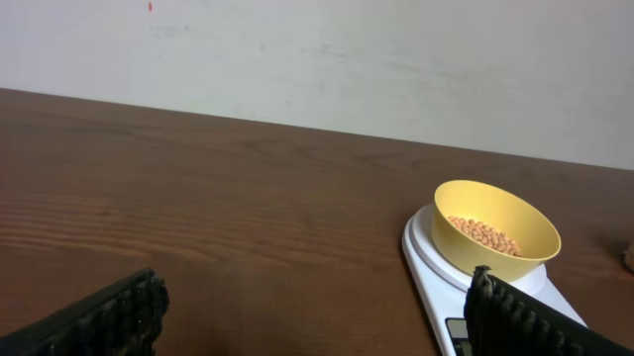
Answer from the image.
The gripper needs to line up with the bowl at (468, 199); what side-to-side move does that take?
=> right: 16.8 cm
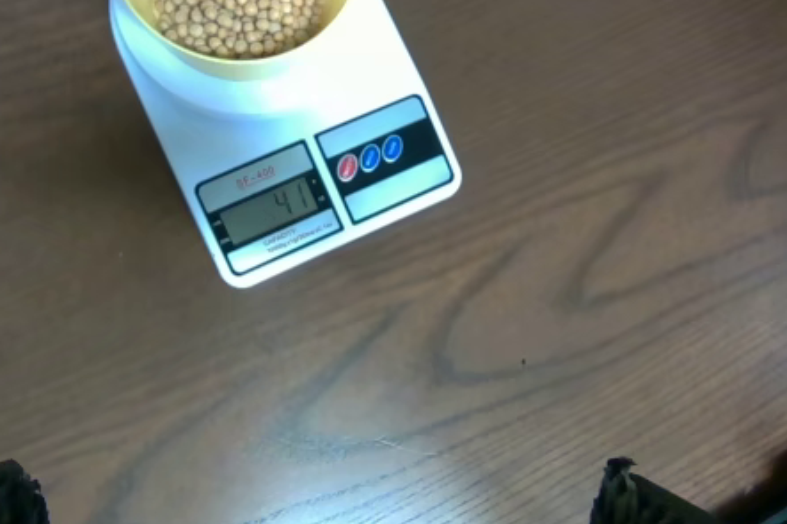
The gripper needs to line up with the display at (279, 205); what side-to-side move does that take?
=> left: 2.4 cm
